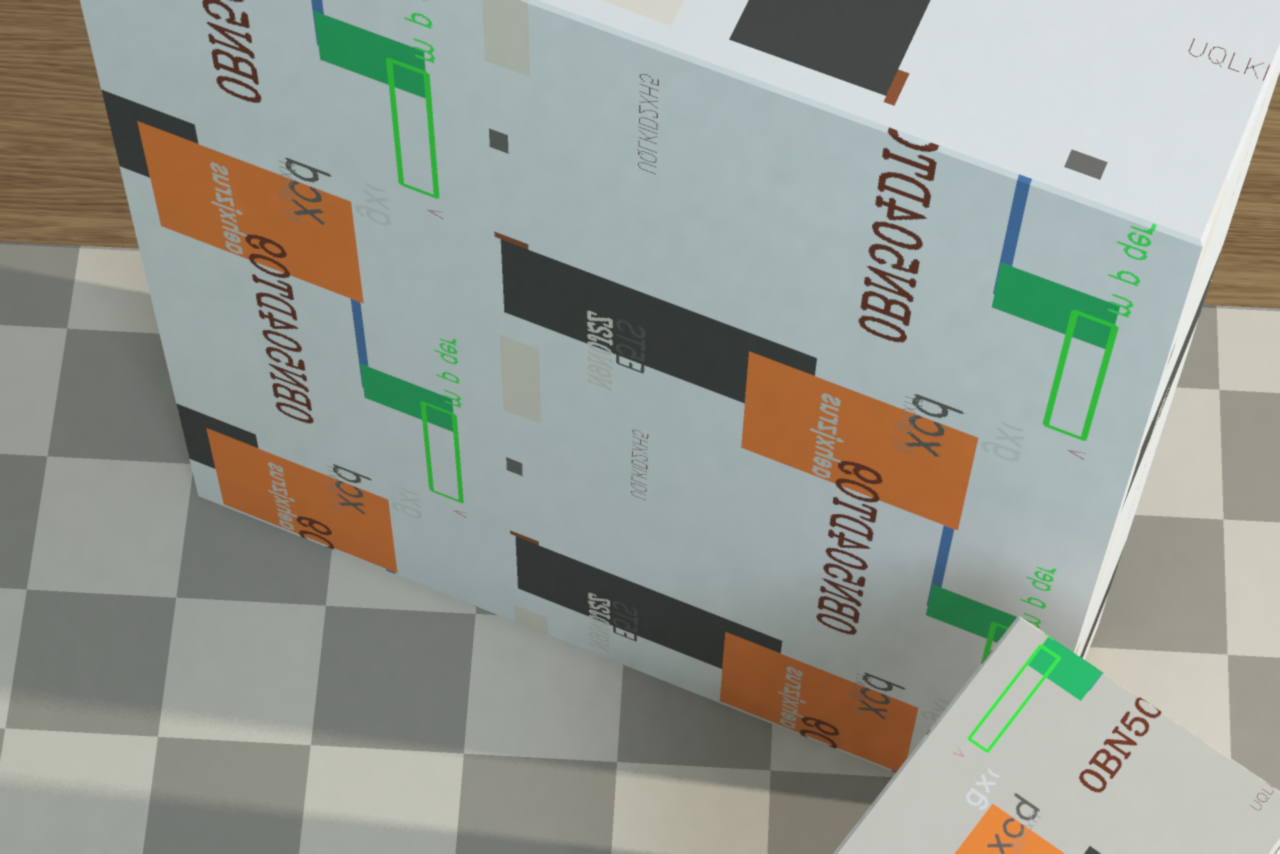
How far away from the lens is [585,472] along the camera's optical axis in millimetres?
744

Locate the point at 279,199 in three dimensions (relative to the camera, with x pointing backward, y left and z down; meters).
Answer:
(-0.692, 0.076, -0.048)

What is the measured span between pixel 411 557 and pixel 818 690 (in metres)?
0.110

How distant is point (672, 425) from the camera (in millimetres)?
707

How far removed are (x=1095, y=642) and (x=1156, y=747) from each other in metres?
0.187

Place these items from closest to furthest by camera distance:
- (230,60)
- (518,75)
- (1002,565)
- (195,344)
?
(518,75) < (230,60) < (1002,565) < (195,344)

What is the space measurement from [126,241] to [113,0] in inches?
42.99

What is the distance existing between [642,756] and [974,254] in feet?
0.835

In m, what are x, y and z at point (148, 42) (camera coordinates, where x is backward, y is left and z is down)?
(-0.658, 0.098, -0.077)

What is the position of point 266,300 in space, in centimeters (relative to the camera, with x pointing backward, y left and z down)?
(-73.6, 8.3, -2.8)

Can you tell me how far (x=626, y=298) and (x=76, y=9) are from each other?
1.187m

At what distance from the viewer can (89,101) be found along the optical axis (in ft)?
5.804

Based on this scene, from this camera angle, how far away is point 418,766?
817 millimetres

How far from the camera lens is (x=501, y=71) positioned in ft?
2.010

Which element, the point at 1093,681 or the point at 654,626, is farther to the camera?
the point at 654,626

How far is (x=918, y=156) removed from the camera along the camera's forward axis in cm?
58.0

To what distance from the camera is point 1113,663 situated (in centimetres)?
83.2

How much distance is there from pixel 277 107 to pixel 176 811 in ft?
0.732

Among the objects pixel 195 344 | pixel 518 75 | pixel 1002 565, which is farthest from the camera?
pixel 195 344

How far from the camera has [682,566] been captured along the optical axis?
0.765m

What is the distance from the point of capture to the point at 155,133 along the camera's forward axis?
0.690 metres

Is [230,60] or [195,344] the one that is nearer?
[230,60]
